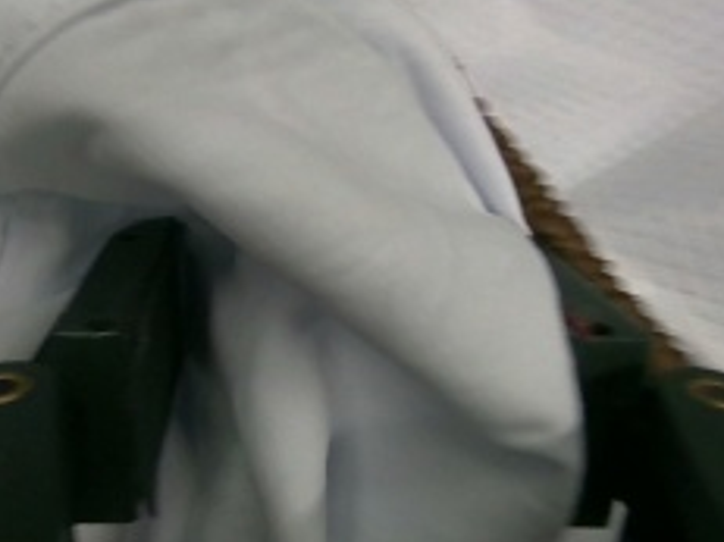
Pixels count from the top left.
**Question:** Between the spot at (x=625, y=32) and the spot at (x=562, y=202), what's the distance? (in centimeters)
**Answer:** About 7.6 centimeters.

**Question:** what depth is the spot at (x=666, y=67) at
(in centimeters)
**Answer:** Somewhere near 26.6 centimeters.

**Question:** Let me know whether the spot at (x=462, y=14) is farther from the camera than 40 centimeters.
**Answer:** No

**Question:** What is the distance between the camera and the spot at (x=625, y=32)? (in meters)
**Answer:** It's about 0.267 meters away.

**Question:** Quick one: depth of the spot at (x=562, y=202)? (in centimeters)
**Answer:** Roughly 24.3 centimeters.

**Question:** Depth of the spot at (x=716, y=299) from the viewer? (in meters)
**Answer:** The spot at (x=716, y=299) sits about 0.245 meters away.

